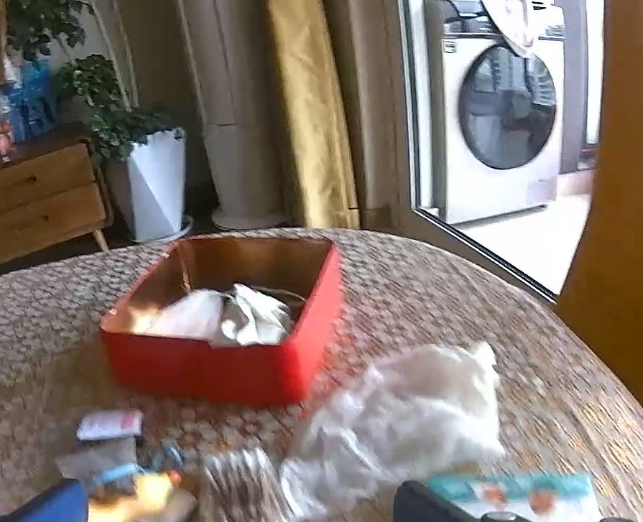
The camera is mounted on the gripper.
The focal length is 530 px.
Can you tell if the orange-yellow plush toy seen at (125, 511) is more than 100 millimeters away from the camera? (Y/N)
Y
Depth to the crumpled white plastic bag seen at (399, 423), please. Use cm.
Maybe 35.6 centimeters.
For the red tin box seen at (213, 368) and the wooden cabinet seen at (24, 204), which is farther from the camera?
My answer is the wooden cabinet.
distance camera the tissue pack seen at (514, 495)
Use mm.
About 295 millimeters from the camera.
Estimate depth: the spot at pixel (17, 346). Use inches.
It's about 20.7 inches away.
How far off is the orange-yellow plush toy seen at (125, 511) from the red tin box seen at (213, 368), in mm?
It comes to 137 millimeters.
